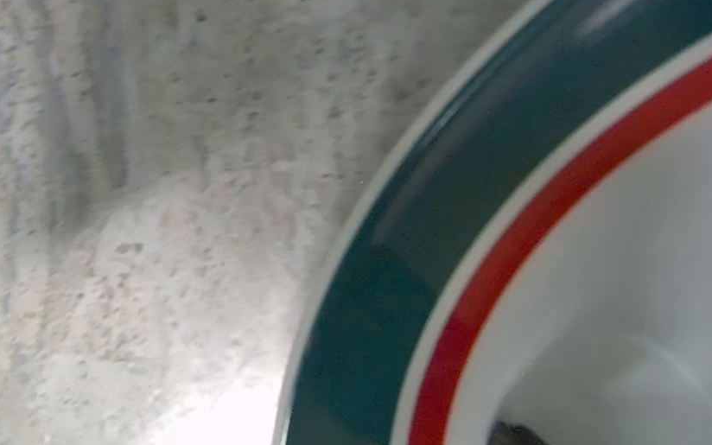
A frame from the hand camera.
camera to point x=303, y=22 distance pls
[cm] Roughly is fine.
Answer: 10 cm
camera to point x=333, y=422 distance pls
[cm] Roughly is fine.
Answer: 10 cm
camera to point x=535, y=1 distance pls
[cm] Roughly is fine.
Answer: 9 cm
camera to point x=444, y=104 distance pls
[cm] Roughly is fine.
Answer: 9 cm
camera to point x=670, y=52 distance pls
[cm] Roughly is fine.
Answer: 9 cm
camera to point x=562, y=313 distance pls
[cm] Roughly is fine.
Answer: 10 cm
